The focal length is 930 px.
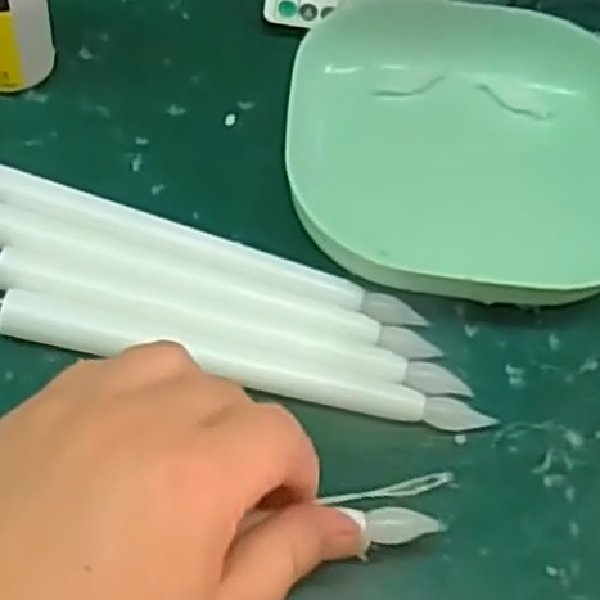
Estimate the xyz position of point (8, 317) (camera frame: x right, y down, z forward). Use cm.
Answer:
(-10.5, 0.7, 32.7)

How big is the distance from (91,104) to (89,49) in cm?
3.5

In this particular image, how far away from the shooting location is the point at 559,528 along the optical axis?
1.070 ft

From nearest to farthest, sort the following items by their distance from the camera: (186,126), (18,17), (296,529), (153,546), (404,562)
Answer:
(153,546) → (296,529) → (404,562) → (18,17) → (186,126)

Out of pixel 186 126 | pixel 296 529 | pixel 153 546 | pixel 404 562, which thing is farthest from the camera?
pixel 186 126

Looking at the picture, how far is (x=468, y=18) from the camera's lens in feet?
1.367

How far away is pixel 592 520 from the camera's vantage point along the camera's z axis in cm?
32.9

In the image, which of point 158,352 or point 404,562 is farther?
point 404,562

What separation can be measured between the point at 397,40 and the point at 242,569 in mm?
250

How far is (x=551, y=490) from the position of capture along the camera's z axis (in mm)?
333

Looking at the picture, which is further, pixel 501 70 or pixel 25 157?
pixel 501 70

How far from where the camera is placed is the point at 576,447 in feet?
1.121

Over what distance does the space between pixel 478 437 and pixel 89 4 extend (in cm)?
27.0

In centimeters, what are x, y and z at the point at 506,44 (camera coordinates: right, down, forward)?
(9.1, -11.4, 42.0)

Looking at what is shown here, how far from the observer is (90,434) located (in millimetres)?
235

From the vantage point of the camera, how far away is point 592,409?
0.350 m

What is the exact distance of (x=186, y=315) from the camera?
1.095 ft

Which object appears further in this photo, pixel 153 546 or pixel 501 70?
pixel 501 70

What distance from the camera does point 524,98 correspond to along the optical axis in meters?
0.416

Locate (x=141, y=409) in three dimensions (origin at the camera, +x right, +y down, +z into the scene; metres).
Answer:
(-0.041, 0.029, 0.243)

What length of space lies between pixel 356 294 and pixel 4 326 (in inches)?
5.12

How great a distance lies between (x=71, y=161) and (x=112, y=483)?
0.192m

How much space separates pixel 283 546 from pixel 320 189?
0.159 metres
